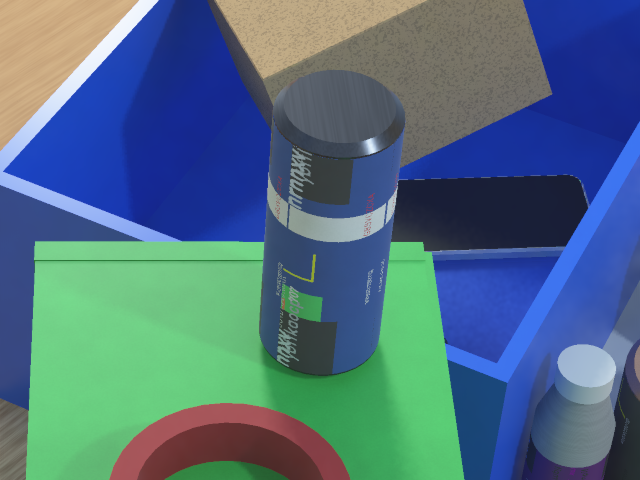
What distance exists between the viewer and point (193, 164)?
1.40m

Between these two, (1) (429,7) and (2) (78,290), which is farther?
(1) (429,7)

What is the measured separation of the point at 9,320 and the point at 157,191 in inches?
7.42

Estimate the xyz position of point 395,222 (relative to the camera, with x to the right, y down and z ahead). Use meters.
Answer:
(0.047, -0.011, 1.363)

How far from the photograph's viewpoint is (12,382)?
1.24m

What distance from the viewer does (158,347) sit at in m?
0.95

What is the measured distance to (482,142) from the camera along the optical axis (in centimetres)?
143.6

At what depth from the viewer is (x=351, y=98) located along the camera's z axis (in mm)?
869

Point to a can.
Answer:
(329, 220)

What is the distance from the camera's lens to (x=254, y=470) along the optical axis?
0.90 m

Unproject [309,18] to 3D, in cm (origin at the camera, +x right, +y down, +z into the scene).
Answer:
(-0.6, -12.2, 119.8)

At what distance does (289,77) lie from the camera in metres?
1.17

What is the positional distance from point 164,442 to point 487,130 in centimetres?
61.4

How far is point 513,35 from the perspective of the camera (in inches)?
47.50

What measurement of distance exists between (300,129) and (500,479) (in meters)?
0.34

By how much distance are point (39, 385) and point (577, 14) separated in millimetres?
587

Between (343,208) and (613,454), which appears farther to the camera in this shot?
(613,454)

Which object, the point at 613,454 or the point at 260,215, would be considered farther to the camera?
the point at 260,215
